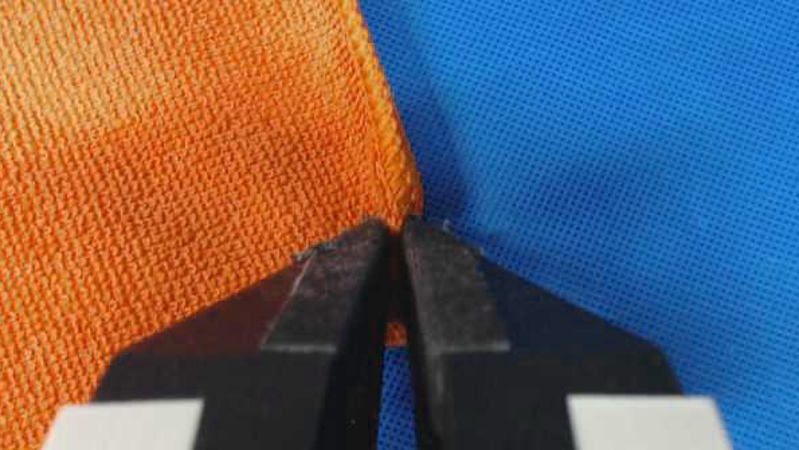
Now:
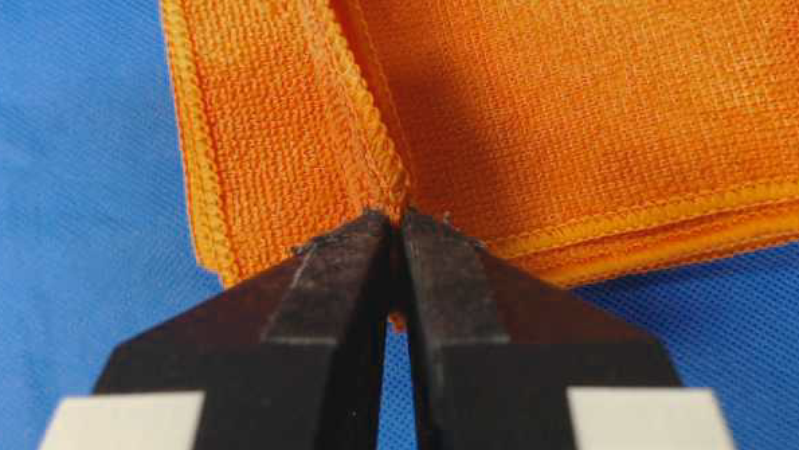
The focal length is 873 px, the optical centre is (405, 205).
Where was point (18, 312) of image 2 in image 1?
out of view
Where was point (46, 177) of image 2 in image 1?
out of view
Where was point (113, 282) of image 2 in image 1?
out of view
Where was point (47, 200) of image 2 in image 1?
out of view
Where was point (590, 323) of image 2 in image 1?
on the gripper
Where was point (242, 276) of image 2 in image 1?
on the gripper
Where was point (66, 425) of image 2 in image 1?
on the gripper
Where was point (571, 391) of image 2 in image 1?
on the gripper
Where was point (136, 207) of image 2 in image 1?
out of view
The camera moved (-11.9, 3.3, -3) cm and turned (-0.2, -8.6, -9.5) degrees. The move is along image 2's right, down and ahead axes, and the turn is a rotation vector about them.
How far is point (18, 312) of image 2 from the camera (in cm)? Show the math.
Match in image 1: out of view, so can't triangulate
Depth by eye ≈ 22.3 cm
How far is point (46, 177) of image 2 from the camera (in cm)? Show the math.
Match in image 1: out of view, so can't triangulate
Depth by eye ≈ 22.7 cm
